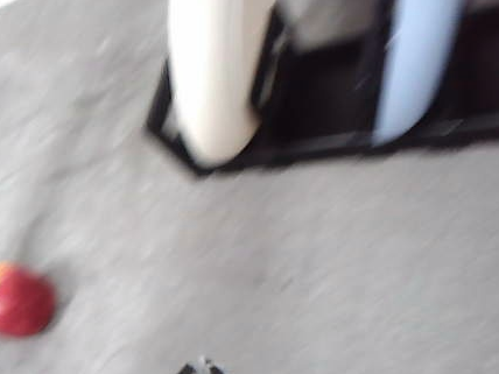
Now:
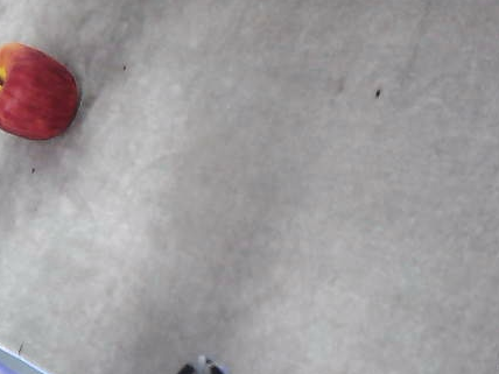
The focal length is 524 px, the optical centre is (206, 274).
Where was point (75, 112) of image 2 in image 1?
[53, 313]
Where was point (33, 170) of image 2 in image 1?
[16, 365]
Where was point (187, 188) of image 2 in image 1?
[148, 368]
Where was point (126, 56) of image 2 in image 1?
[95, 265]
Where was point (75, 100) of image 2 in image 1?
[52, 303]
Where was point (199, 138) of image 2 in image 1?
[156, 326]
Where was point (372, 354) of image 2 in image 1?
out of view
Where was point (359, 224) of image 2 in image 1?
out of view
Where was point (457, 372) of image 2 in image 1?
out of view
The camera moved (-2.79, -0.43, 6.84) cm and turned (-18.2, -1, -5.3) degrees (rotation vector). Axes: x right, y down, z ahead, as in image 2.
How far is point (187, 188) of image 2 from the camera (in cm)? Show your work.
In image 1: (148, 368)
Lens distortion: small
With the camera's turn undone = (148, 368) rotated by (18.2, 1, 5.3) degrees = (157, 195)
Shift in x = 157 - 187 = -30 px
Pixels from centre = 157 - 206 = -49 px
Depth = (focal length * move right - pixels from centre * move ahead) / shift = (524 * (-2.79) - (-49) * 6.84) / (-30) = (-1461.96 - (-335.16)) / (-30) = -1126.8 / (-30) = 37.6 cm
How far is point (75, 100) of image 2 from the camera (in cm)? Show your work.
In image 1: (52, 303)
Lens distortion: small
With the camera's turn undone = (52, 303) rotated by (18.2, 1, 5.3) degrees = (62, 119)
Shift in y = 119 - 100 = 19 px
Pixels from centre = 119 - 274 = -155 px
Depth = (focal length * move down - pixels from centre * move ahead) / shift = (524 * (-0.43) - (-155) * 6.84) / 19 = (-225.32 - (-1060.2)) / 19 = 834.88 / 19 = 43.9 cm
